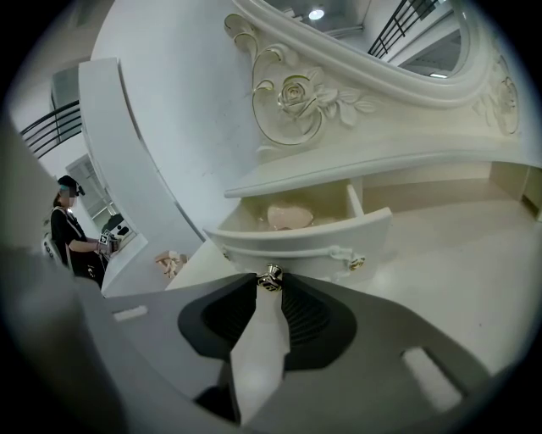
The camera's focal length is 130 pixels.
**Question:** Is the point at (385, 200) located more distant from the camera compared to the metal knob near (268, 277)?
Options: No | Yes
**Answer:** Yes

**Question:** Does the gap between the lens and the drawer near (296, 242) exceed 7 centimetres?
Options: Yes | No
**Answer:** Yes

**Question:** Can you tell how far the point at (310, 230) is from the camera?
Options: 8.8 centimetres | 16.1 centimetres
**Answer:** 8.8 centimetres

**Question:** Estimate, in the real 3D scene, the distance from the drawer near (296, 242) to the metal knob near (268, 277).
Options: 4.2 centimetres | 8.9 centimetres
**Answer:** 4.2 centimetres

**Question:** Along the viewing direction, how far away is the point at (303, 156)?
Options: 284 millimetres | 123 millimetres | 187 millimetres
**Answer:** 187 millimetres

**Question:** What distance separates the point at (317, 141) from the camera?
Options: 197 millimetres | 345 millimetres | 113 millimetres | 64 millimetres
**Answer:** 197 millimetres

